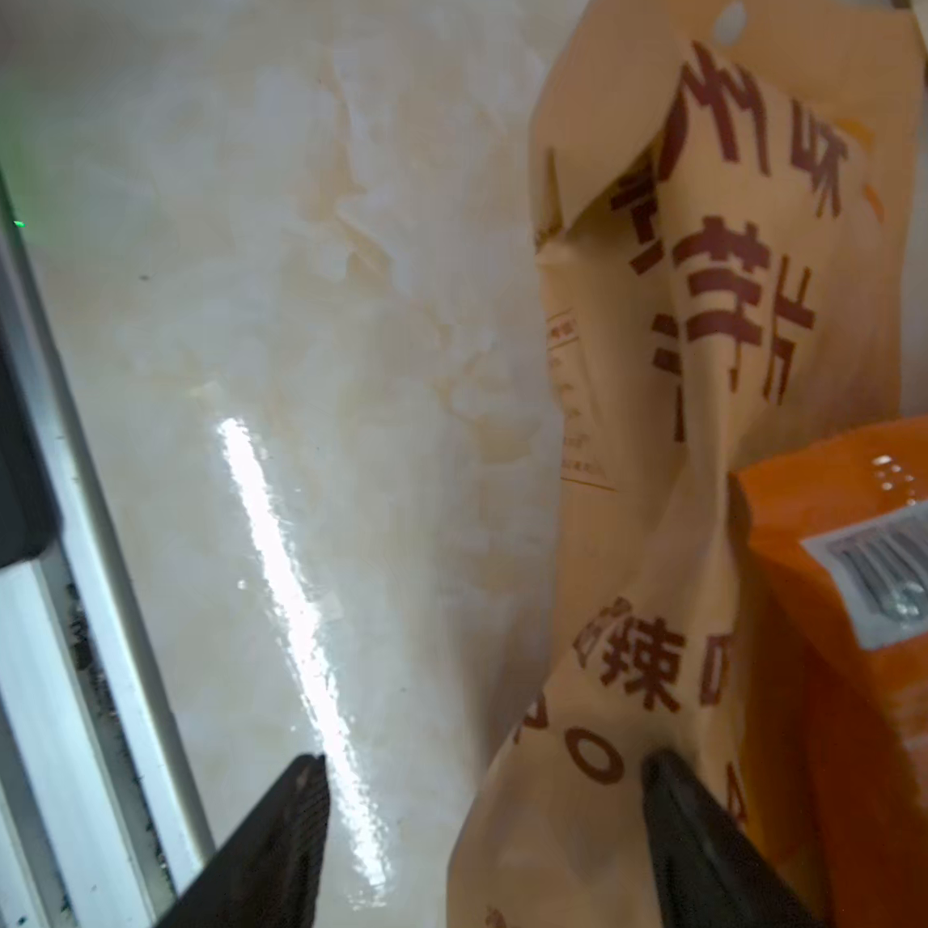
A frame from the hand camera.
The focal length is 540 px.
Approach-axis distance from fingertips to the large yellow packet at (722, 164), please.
Around 3.5 cm to go.
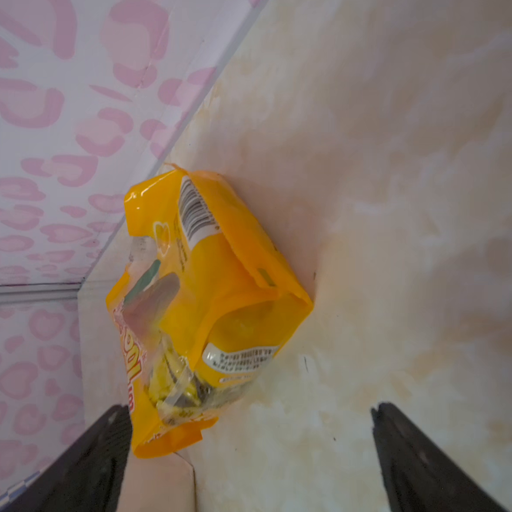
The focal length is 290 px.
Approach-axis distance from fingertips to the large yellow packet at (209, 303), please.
Around 4.1 cm to go.
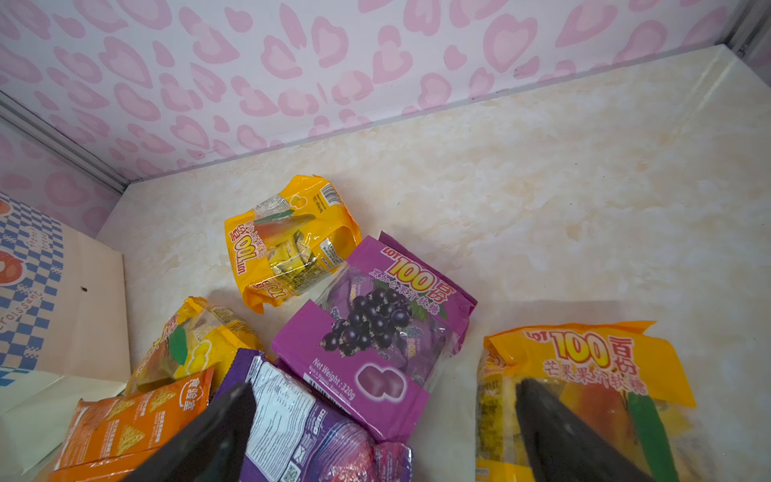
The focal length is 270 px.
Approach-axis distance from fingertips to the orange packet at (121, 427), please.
Around 8.0 cm to go.
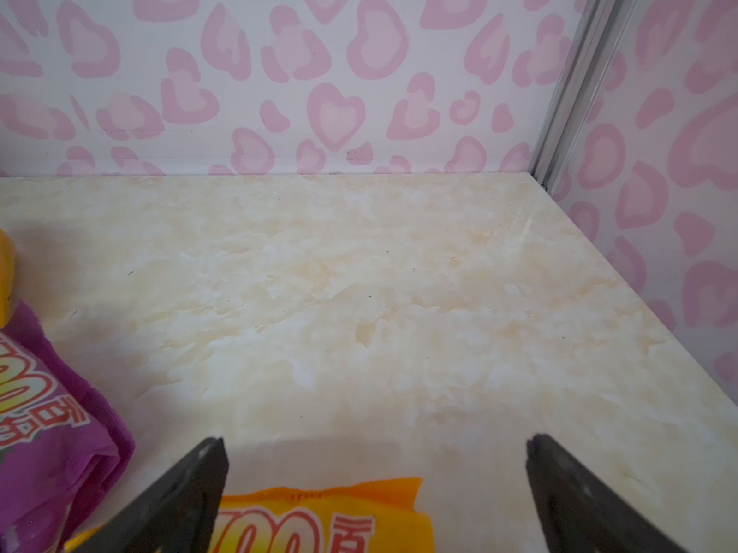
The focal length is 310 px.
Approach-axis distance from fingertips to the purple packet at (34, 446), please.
Around 2.0 cm to go.
